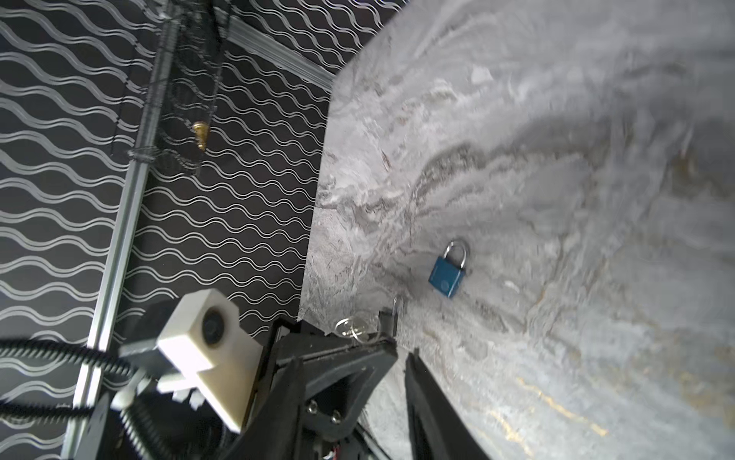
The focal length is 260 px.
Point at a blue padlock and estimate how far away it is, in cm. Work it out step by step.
Position in the image: (445, 276)
Endpoints: (438, 290), (463, 241)
Size in the image = sqrt((463 - 438)^2 + (290 - 241)^2) = 55 px
True size ≈ 6.2 cm
Depth = focal length * true size / size in the image = 260 * 6.2 / 55 = 29.3 cm
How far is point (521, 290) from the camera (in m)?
0.250
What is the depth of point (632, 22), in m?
0.215
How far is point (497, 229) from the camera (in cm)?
27.9
